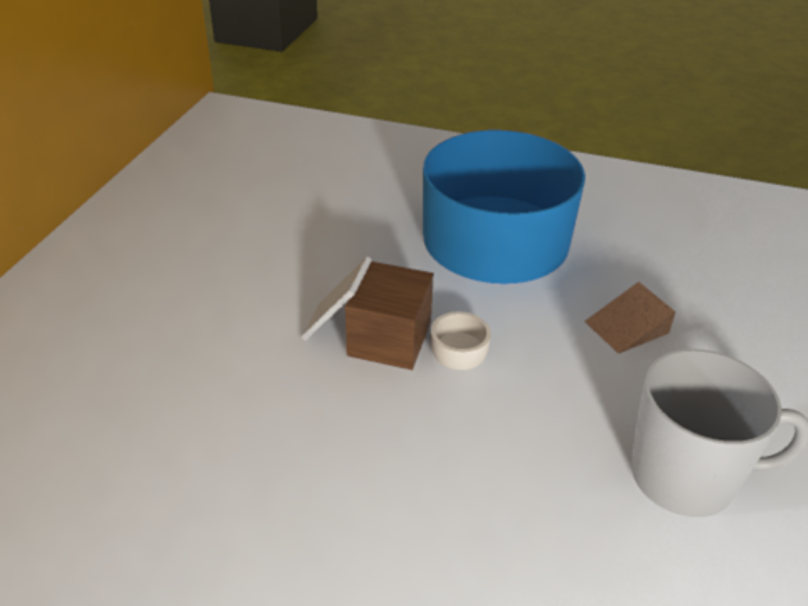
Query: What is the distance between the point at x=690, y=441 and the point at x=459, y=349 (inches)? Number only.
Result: 8.1
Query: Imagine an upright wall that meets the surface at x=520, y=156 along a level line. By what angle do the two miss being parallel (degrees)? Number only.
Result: 2
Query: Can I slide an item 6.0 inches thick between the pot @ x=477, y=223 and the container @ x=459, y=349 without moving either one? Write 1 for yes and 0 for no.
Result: 0
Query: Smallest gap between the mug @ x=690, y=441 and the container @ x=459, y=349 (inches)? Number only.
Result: 5.4
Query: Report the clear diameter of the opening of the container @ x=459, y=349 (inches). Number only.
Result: 1.7
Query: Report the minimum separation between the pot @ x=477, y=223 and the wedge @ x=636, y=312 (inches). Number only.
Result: 2.7
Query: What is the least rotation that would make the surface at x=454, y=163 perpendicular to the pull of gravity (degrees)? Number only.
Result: 88
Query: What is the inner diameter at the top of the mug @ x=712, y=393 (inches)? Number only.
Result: 3.2
